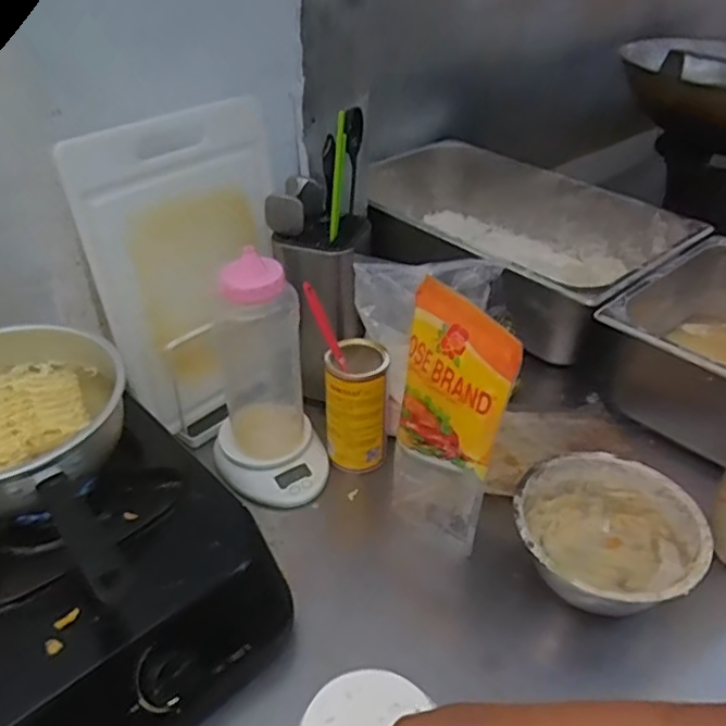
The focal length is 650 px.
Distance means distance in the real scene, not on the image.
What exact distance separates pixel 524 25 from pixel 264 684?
1.15 meters

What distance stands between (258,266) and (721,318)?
698 mm

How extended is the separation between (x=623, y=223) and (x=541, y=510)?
0.54 meters

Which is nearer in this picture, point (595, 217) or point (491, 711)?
point (491, 711)

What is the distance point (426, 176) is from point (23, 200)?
704 mm

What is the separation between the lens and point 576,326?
0.85 meters

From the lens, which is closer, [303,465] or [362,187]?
[303,465]

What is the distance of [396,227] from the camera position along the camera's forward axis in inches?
38.07

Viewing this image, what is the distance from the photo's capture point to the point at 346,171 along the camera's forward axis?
28.13 inches

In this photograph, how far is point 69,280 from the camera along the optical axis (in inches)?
31.52

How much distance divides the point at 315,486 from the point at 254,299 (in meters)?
0.23

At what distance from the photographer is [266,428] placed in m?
0.75

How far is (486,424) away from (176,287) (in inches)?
14.68

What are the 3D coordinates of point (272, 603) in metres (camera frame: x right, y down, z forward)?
(-0.079, 0.210, 0.570)

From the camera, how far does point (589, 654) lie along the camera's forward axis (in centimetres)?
60.2

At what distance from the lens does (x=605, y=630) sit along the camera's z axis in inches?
23.90

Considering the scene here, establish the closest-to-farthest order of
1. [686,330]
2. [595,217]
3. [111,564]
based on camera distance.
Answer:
[111,564], [686,330], [595,217]

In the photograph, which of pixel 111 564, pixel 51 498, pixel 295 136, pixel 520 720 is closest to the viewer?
pixel 520 720

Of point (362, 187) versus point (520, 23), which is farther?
point (520, 23)

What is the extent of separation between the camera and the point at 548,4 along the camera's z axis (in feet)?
3.70

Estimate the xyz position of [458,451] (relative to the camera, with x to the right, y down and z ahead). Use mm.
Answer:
(89, 83, 610)

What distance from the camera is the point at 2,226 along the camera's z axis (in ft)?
2.49

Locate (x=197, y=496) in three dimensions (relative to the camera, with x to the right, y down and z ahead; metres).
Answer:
(-0.145, 0.117, 0.574)
